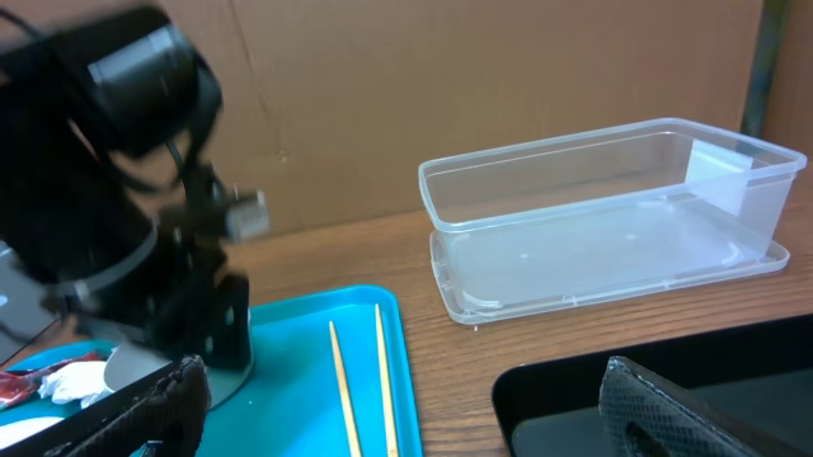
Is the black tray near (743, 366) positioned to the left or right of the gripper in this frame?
Right, judging by the image.
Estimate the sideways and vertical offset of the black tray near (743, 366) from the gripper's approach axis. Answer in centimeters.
It's 22.9 centimeters right and 12.9 centimeters down.
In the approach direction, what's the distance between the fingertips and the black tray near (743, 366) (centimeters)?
Roughly 14.1 centimeters ahead of the tips.
